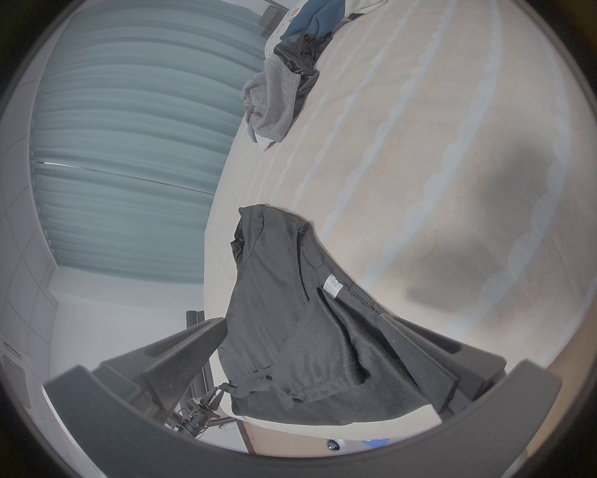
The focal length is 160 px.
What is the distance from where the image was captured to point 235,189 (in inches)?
23.23

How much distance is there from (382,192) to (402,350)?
0.124 m

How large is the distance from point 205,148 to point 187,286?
212.7 centimetres

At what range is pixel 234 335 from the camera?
1.214ft

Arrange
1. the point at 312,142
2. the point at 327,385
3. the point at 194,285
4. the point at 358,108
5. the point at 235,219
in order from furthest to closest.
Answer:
the point at 194,285
the point at 235,219
the point at 312,142
the point at 358,108
the point at 327,385

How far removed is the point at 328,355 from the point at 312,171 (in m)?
0.228

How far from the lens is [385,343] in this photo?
0.357ft

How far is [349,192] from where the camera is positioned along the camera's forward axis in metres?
0.164

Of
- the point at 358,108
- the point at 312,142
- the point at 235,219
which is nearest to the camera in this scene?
the point at 358,108

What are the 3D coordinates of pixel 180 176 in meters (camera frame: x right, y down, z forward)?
(-1.121, -0.593, 1.270)

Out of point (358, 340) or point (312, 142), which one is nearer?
point (358, 340)

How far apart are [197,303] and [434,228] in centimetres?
286.9

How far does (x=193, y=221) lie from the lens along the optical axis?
1.648 metres

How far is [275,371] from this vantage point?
0.703 ft

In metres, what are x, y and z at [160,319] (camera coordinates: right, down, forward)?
(-1.881, 1.104, 1.650)

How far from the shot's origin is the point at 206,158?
49.83 inches

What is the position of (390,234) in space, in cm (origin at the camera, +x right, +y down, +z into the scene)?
(7.7, -0.4, 12.4)

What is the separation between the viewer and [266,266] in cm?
27.8

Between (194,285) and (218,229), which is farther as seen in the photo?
(194,285)

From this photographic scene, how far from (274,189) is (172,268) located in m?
2.495

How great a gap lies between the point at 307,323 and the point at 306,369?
0.062 m

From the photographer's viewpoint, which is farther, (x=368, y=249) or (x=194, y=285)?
(x=194, y=285)

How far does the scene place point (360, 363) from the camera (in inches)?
4.59
